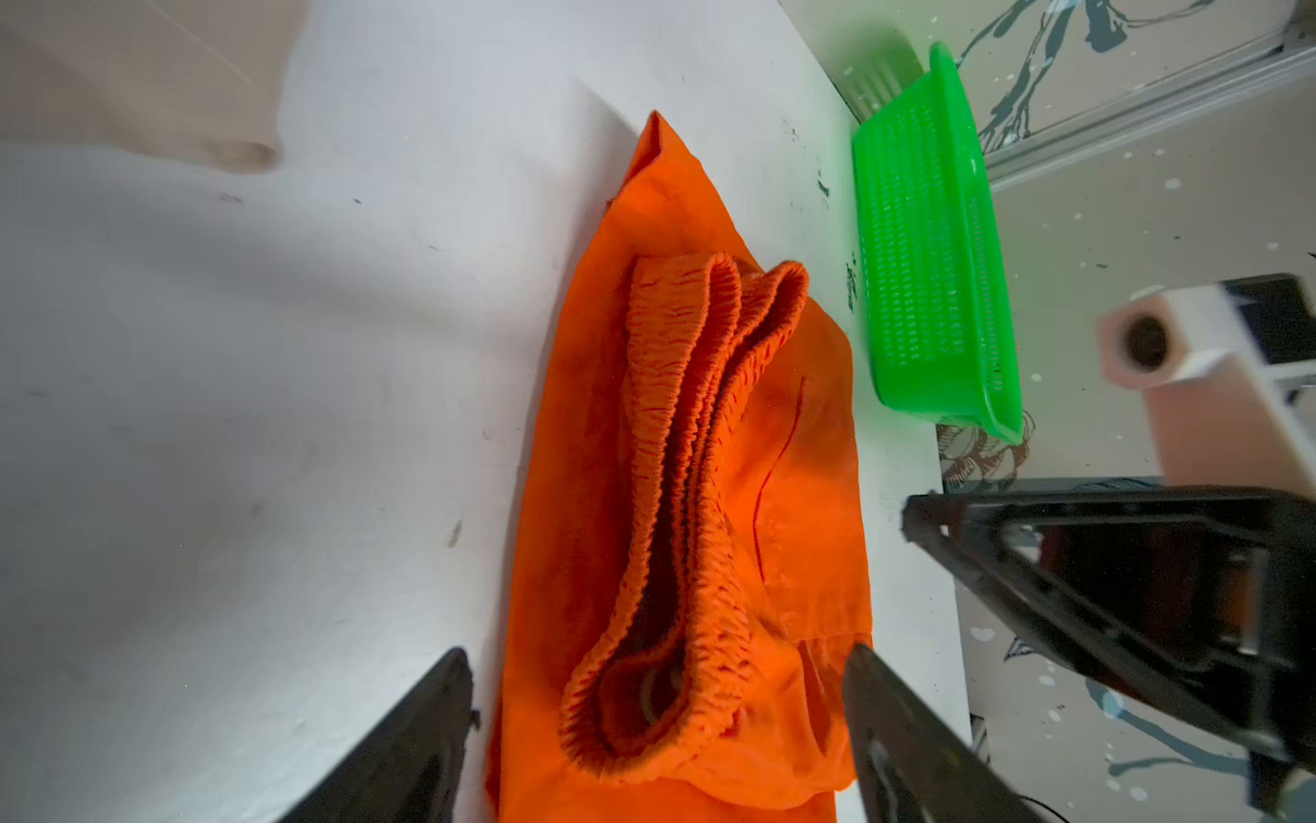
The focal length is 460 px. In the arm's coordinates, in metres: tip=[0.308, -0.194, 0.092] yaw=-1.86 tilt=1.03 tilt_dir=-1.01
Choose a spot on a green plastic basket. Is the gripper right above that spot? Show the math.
Green plastic basket: pixel (934, 272)
Spot straight below the gripper: (458, 615)
Gap right in the image ≈ 0.385 m
Gap up in the image ≈ 0.232 m
Image right, in the arm's axes = (cos(yaw), sin(yaw)) = (cos(-1.86), sin(-1.86)) = (-0.285, -0.958)
Image up, in the arm's axes = (-sin(yaw), cos(yaw)) = (0.958, -0.285)
Move = gap right * image right + gap up * image up = 0.385 * (-0.285, -0.958) + 0.232 * (0.958, -0.285) = (0.113, -0.435) m
Target = tip + move = (0.308, -0.194) + (0.113, -0.435) = (0.421, -0.629) m
Length of the move = sqrt(0.113^2 + (-0.435)^2) = 0.449 m
Lined up (within 0.02 m)? 0.449 >= 0.02, so no
